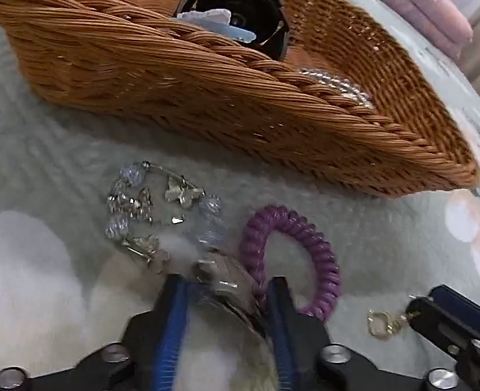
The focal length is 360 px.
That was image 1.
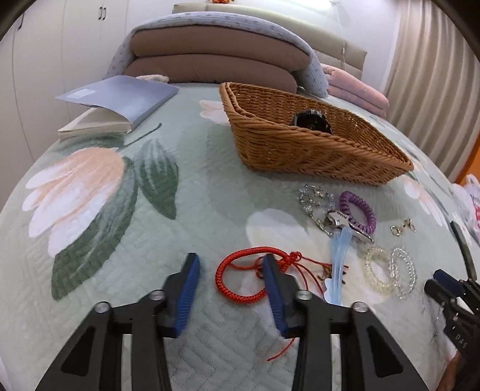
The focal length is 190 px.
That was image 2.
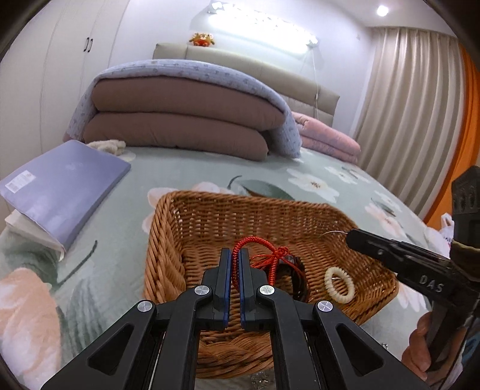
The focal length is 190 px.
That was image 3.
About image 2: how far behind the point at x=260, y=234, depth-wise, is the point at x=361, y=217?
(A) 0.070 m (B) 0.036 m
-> (B)
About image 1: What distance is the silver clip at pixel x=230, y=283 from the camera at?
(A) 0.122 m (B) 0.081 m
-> (A)
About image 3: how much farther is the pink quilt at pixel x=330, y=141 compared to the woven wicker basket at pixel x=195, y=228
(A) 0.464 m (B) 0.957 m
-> (B)
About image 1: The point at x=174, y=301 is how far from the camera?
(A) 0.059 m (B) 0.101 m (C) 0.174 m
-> (B)
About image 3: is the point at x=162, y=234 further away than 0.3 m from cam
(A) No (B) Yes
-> (A)
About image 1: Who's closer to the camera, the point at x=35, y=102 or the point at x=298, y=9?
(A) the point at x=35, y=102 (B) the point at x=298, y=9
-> (A)
